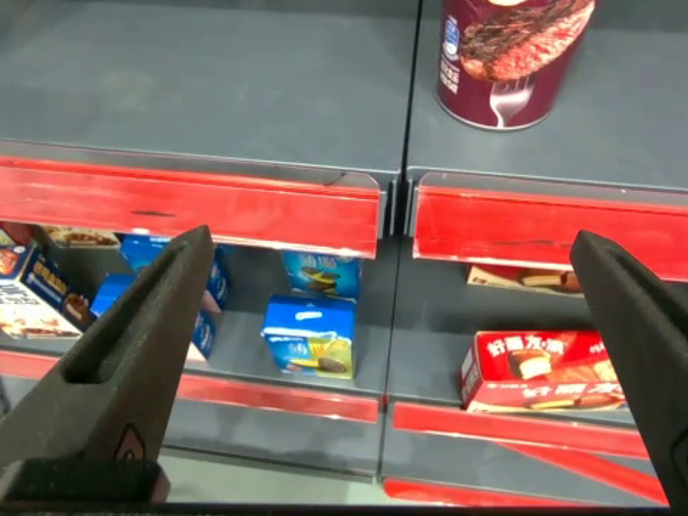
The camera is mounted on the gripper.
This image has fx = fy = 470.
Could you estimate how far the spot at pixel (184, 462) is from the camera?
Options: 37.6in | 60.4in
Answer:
37.6in
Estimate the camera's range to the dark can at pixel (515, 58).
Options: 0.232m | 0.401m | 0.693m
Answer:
0.232m
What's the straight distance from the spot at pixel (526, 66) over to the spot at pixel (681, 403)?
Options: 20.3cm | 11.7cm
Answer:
20.3cm
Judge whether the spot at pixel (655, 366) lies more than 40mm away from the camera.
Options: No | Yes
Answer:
Yes
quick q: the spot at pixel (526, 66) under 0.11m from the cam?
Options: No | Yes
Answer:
No
